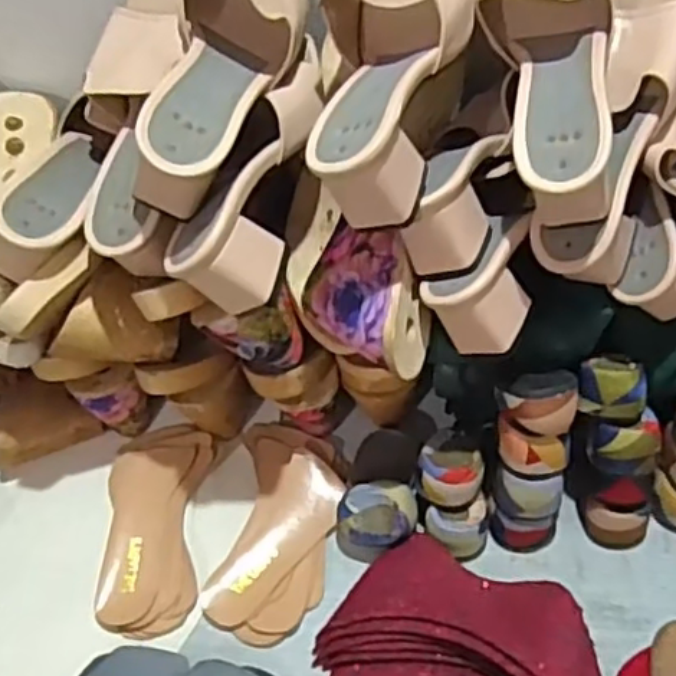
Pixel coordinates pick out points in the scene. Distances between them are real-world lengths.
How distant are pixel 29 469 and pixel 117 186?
0.999 ft

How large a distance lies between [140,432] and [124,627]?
0.172 m

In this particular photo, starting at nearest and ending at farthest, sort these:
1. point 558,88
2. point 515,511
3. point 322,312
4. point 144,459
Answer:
1. point 558,88
2. point 322,312
3. point 515,511
4. point 144,459

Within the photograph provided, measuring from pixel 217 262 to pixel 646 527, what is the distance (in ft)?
1.348

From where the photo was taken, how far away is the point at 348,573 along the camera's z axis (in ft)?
2.242

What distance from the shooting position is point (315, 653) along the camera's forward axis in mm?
634

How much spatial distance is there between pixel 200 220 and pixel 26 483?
344 mm

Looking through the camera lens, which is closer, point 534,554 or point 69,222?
point 69,222

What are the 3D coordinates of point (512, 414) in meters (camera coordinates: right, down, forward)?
(0.127, 0.056, 0.617)

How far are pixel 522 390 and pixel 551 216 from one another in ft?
0.414

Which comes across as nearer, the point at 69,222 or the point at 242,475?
the point at 69,222

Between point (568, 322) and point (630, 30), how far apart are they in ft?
0.664

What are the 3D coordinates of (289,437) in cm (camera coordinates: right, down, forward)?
(-4.2, 8.8, 74.3)

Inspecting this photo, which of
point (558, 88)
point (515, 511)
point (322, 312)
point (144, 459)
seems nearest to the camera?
point (558, 88)

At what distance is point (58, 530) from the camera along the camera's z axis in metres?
0.699

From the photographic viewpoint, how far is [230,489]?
0.722m

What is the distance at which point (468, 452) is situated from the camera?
25.98 inches

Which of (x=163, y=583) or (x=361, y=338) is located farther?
(x=163, y=583)

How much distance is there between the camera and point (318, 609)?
2.157 ft

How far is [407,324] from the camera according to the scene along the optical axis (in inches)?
22.65

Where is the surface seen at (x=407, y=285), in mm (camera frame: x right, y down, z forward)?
(47, -35, 571)

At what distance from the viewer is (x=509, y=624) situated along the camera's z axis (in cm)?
59.5

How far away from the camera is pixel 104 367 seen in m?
0.676
